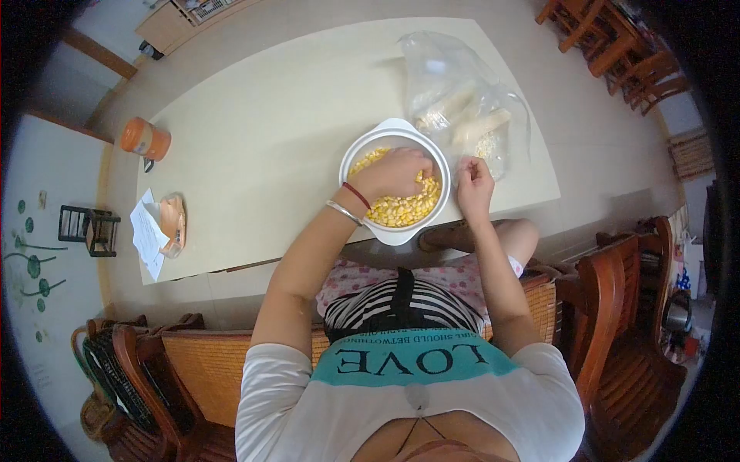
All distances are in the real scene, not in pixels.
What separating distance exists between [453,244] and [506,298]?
0.555 meters

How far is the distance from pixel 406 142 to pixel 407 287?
0.258m

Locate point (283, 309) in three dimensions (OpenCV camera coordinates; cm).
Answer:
(-9.9, 8.8, 27.8)

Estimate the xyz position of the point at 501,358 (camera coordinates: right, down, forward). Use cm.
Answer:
(17.1, 14.6, 22.5)

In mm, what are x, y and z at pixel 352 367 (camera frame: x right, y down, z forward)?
(-10, 148, 246)

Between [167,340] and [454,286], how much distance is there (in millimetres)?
1121

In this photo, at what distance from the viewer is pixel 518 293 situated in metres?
0.330

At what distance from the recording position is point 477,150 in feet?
1.361

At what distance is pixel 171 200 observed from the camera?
42.6 centimetres

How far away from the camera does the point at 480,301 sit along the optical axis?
1.518 ft

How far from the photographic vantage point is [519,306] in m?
0.325

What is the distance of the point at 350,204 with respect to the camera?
13.24 inches

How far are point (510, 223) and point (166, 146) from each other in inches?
40.04

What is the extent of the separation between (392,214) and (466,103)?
280mm

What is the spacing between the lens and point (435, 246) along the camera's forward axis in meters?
0.891

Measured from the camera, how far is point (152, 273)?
0.492 m

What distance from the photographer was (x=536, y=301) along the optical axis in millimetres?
551

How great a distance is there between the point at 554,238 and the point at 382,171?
3.539 feet
